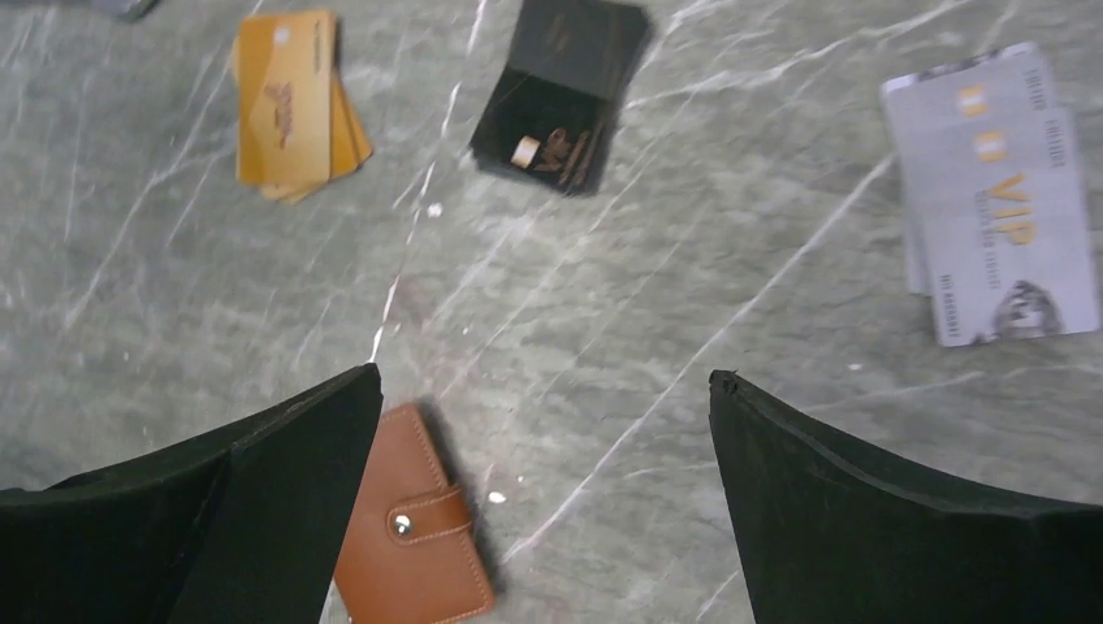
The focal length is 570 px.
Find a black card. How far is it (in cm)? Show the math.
Location: (545, 129)
Endpoints: (504, 68), (618, 108)
Apparent size = √((618 - 504)² + (108 - 68)²) = 121 px
Real size ≈ 5.7 cm
Depth = focal length × real size / apparent size = 570 × 5.7 / 121 = 26.9 cm
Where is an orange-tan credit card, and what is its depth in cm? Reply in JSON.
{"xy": [285, 42], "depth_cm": 28.7}
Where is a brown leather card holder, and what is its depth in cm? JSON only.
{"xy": [411, 575], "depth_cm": 26.9}
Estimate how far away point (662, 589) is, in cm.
25.6
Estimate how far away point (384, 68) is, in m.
0.280
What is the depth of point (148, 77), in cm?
31.3
